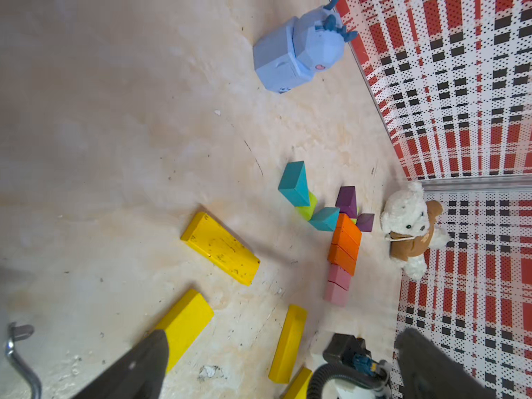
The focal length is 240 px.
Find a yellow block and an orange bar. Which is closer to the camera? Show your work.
Yellow block: pixel (207, 237), depth ≈ 22.2 cm
Orange bar: pixel (338, 256), depth ≈ 42.1 cm
Compare the depths: 22.2 < 42.1
Answer: yellow block
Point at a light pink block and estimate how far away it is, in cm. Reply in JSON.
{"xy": [336, 294], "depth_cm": 41.6}
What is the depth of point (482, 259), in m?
0.734
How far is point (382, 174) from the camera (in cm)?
64.4
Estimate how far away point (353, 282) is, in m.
0.506
